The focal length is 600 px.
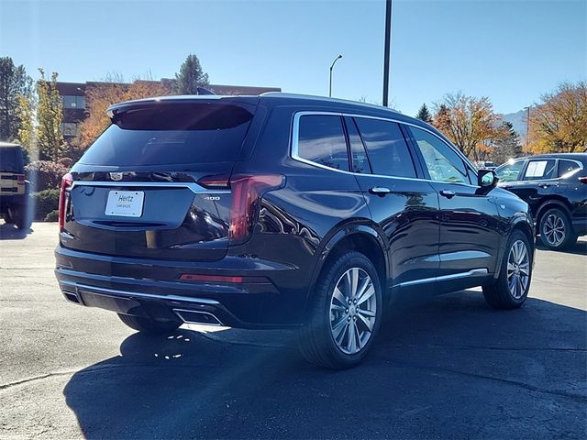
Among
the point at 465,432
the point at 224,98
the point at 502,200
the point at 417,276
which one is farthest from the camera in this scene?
the point at 502,200

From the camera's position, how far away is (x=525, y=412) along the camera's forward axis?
11.3 feet

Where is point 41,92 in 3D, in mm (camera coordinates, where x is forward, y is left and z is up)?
(39844, 16825, 8550)

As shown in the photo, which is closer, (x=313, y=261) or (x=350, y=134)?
(x=313, y=261)

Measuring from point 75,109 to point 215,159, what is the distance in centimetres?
7257

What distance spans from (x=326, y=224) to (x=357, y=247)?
1.75 ft

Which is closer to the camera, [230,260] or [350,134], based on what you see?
[230,260]

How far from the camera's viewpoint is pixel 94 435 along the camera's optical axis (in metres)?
3.05

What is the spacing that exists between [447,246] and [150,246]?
269 centimetres

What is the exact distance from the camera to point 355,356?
415cm

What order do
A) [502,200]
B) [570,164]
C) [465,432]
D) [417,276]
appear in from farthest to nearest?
1. [570,164]
2. [502,200]
3. [417,276]
4. [465,432]

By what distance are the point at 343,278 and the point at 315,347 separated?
513mm

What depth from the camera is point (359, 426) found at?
10.5 ft

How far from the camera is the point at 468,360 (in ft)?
14.3

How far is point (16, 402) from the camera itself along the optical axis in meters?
3.46

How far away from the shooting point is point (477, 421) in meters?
3.30

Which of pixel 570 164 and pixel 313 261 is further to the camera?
pixel 570 164

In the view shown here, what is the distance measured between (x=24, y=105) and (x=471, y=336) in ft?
152

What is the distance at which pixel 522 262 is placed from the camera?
6.34m

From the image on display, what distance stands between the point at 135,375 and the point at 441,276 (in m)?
2.64

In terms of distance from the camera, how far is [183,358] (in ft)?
14.3

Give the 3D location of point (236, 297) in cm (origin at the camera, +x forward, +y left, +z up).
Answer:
(341, 33, -44)

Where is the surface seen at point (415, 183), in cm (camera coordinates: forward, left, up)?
(480, -99, 29)
